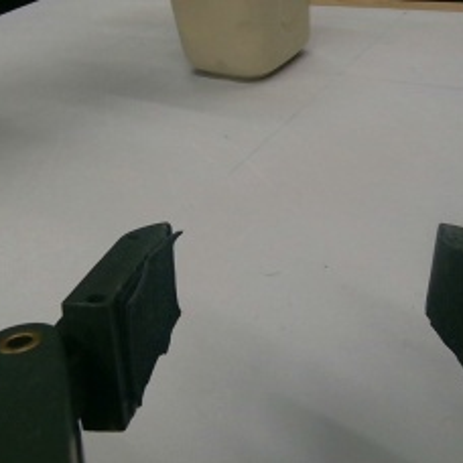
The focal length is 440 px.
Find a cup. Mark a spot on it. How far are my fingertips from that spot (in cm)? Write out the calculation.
Where the fingertips would meet: pixel (301, 277), depth ≈ 11.2 cm
Cup: pixel (240, 33), depth ≈ 29.0 cm
Ahead = object depth - fingertip depth = 29.0 - 11.2 = 17.8 cm
Right of the fingertips ≈ -2.6 cm
Down from the fingertips ≈ -14.8 cm
Straight-line distance = √(ahead² + right² + down²) = √(17.8² + (-2.6)² + (-14.8)²) = 23.3 cm
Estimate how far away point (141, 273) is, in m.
0.082
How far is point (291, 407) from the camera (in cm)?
13.4
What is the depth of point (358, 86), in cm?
29.2
